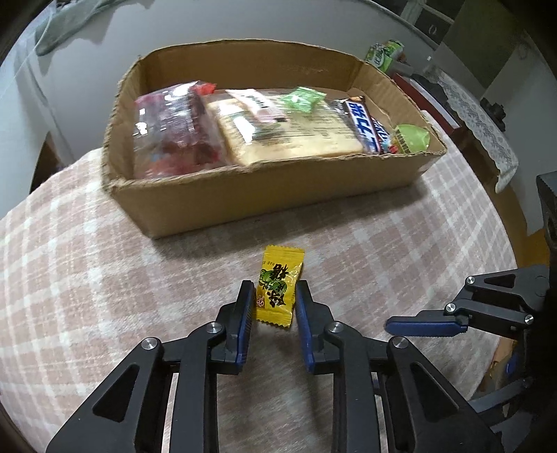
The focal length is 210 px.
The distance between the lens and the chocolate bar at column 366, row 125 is 15.9 centimeters.
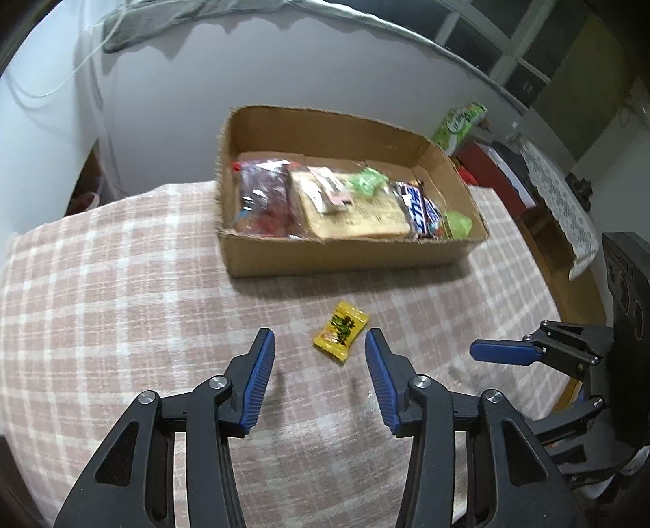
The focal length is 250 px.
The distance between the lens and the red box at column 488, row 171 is 67.2 centimeters.
